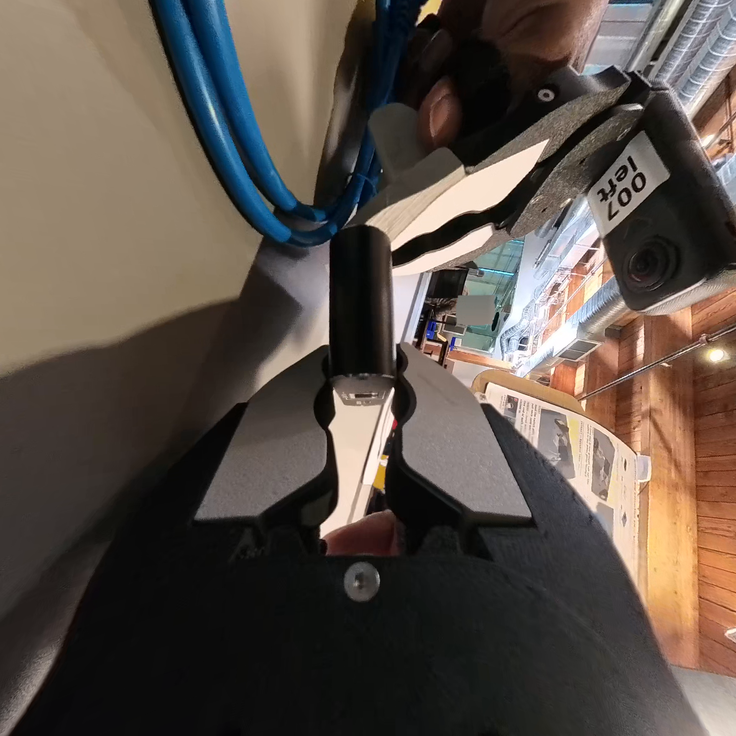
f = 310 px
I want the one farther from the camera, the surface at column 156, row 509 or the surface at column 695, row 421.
the surface at column 695, row 421
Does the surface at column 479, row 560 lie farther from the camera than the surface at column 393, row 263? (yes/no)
no
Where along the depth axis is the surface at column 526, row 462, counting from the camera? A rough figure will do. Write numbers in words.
seven centimetres
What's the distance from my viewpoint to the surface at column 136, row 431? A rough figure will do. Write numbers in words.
seven centimetres
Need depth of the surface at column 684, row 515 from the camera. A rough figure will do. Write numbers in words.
two hundred seventy-six centimetres
